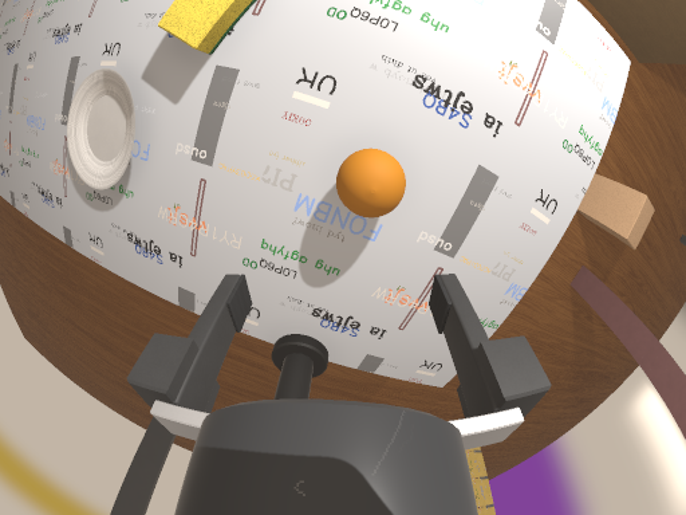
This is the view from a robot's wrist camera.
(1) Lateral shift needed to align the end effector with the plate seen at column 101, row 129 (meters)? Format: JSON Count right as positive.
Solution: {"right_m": -0.345}
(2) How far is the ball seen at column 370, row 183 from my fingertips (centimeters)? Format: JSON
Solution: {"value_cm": 11.6}
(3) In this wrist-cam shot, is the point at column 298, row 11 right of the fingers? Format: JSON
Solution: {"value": false}
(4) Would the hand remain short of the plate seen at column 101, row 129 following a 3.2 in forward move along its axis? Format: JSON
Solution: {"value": true}
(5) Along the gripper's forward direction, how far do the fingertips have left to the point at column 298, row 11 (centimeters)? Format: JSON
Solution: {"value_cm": 18.7}
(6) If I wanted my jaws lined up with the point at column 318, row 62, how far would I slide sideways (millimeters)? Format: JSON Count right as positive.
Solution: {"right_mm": -27}
